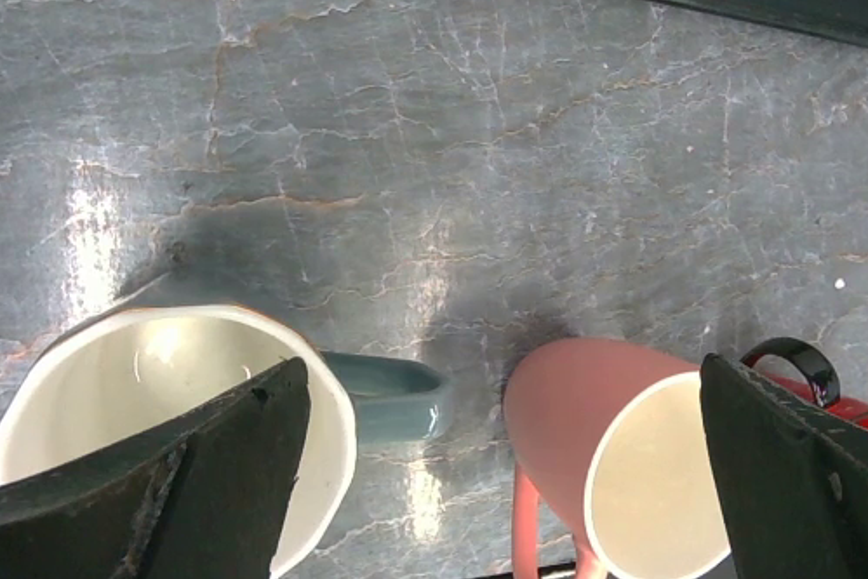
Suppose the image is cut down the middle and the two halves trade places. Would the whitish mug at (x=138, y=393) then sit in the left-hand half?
no
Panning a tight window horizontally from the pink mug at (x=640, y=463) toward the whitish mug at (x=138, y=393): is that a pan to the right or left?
left
